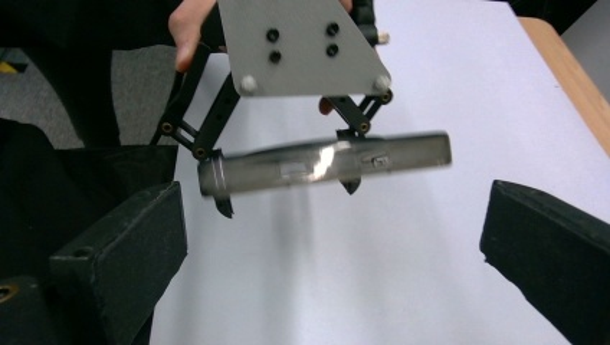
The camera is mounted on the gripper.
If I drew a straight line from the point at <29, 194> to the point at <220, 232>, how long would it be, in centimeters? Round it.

about 16 centimeters

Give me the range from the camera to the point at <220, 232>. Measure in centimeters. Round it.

about 27 centimeters

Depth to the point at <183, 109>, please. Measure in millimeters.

about 168 millimeters

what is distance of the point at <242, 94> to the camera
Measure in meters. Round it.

about 0.11 meters

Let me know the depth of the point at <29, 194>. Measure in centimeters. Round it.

about 25 centimeters

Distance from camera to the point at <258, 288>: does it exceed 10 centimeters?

yes

